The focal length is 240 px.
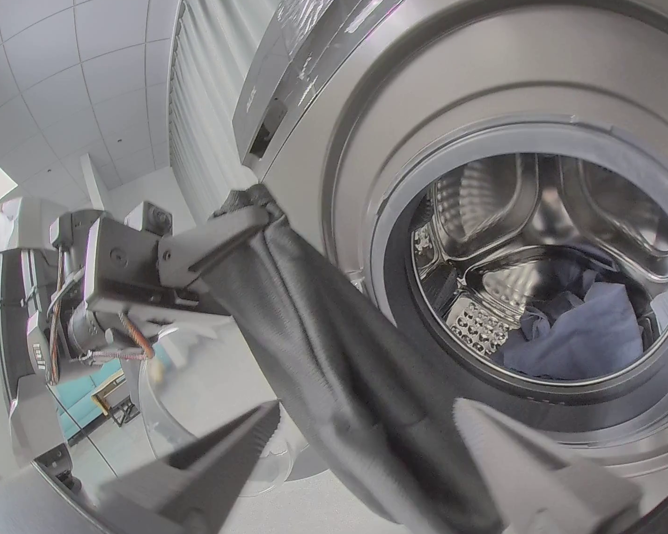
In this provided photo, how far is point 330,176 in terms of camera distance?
0.793 feet

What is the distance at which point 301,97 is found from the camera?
203 mm

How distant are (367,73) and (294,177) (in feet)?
0.504

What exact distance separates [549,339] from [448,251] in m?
0.298

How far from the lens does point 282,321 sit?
123 millimetres

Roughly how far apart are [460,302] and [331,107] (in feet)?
1.535

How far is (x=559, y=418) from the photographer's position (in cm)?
16.9

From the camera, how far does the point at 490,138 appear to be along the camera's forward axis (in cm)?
11.3

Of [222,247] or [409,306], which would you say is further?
[409,306]

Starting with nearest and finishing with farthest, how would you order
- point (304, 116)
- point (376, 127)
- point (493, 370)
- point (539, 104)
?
point (539, 104), point (376, 127), point (304, 116), point (493, 370)

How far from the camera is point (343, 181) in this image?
0.782 ft

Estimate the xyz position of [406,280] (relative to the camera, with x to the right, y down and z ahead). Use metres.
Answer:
(0.093, 0.017, 0.304)

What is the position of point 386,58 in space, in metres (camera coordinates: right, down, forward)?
(0.031, -0.141, 0.131)

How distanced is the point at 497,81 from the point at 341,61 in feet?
0.372

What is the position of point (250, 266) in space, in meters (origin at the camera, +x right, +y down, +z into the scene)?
(-0.046, 0.000, 0.132)

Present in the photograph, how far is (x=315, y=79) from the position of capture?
0.587 feet

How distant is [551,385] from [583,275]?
266 mm

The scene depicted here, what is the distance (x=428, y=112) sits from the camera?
142mm

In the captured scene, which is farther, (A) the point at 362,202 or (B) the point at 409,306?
(B) the point at 409,306

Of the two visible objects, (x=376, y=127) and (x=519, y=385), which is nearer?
(x=376, y=127)

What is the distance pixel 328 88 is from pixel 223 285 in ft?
0.564

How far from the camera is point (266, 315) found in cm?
12.7

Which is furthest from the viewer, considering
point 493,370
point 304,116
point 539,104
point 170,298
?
point 493,370
